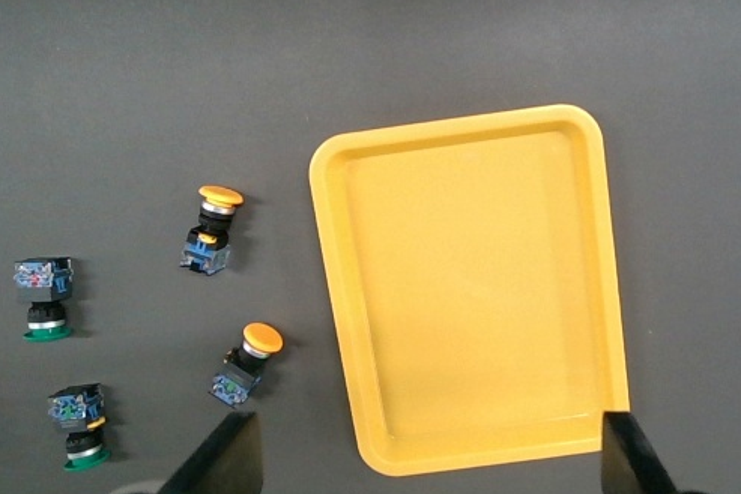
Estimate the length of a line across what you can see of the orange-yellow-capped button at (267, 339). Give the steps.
Physical span: about 3.9 cm
Edges: (247, 327), (281, 349)
Span in pixels = sqrt((281 - 247)^2 + (349 - 327)^2) = 40 px
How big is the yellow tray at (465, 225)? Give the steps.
Physical span: about 32.8 cm
Edges: (450, 120), (497, 462)
Span in pixels = sqrt((497 - 450)^2 + (462 - 120)^2) = 345 px
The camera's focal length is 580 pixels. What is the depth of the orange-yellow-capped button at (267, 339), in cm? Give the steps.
Depth = focal length * physical span / span in pixels = 580 * 3.9 / 40 = 56.5 cm
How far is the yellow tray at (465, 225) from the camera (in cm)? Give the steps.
Depth = focal length * physical span / span in pixels = 580 * 32.8 / 345 = 55.1 cm
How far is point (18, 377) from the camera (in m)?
0.589
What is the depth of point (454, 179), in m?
0.551
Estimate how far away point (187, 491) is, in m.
0.115
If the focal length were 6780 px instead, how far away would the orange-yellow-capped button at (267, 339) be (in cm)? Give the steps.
Depth = focal length * physical span / span in pixels = 6780 * 3.9 / 40 = 661.0 cm
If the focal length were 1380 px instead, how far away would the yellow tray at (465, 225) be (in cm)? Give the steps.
Depth = focal length * physical span / span in pixels = 1380 * 32.8 / 345 = 131.2 cm
